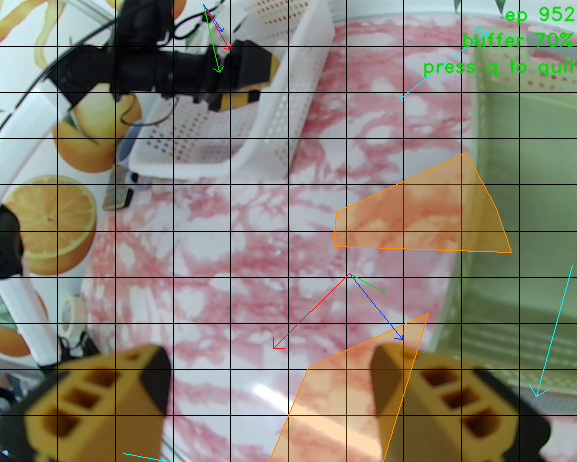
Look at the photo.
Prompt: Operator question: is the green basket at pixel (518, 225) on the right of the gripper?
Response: yes

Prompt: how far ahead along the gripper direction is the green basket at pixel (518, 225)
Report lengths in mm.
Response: The forward offset of the green basket at pixel (518, 225) from the gripper's fingertips along the approach axis is 106 mm.

